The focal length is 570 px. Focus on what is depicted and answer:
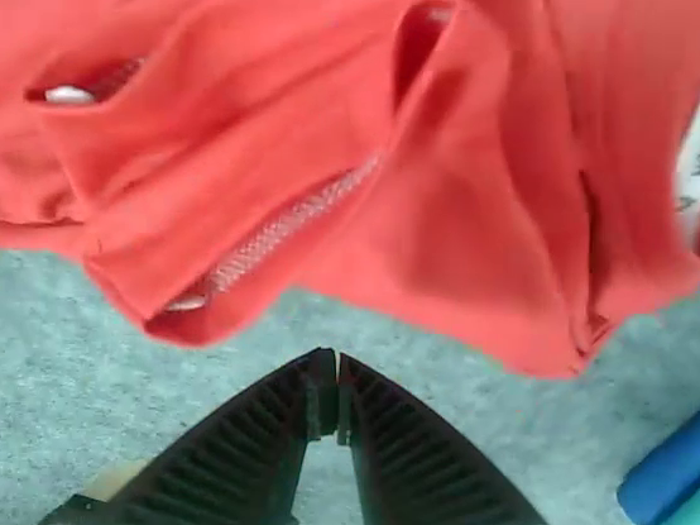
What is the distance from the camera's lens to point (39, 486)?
272mm

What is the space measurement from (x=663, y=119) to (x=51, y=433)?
253 mm

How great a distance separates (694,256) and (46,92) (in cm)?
16.7

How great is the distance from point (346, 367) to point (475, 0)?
0.277 ft

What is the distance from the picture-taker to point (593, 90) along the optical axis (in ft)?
0.43

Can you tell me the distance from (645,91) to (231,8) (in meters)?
0.09

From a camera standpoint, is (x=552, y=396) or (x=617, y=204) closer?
(x=617, y=204)

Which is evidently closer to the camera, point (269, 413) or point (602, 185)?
point (269, 413)

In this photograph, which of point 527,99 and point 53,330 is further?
point 53,330

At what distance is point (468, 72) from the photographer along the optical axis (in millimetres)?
130

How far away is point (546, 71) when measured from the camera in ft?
0.42

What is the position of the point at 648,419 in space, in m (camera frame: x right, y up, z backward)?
(0.102, -0.054, -0.191)

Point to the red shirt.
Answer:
[374,160]

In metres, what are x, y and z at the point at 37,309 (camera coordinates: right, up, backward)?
(-0.107, -0.016, -0.202)

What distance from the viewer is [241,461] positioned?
95 millimetres

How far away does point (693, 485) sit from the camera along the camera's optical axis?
0.601 ft

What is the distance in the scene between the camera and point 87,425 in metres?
0.24

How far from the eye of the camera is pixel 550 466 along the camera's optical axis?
21.3cm
